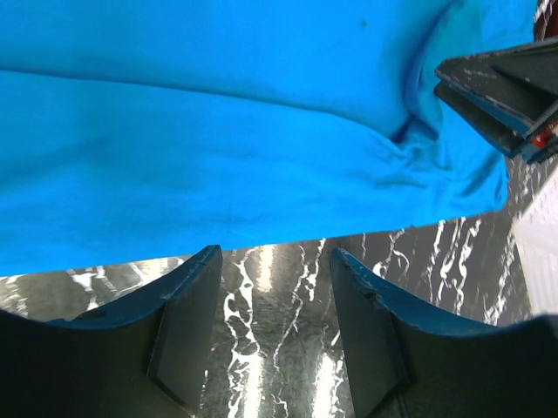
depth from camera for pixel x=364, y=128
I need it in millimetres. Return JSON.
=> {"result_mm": 287}
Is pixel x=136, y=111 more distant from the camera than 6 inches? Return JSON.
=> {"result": true}
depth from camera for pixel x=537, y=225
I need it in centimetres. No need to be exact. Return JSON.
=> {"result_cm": 48}
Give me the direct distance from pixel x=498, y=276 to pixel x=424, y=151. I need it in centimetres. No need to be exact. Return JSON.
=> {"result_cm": 32}
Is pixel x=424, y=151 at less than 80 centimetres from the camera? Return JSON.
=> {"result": true}
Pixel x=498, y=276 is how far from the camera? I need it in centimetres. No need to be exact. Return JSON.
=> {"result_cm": 52}
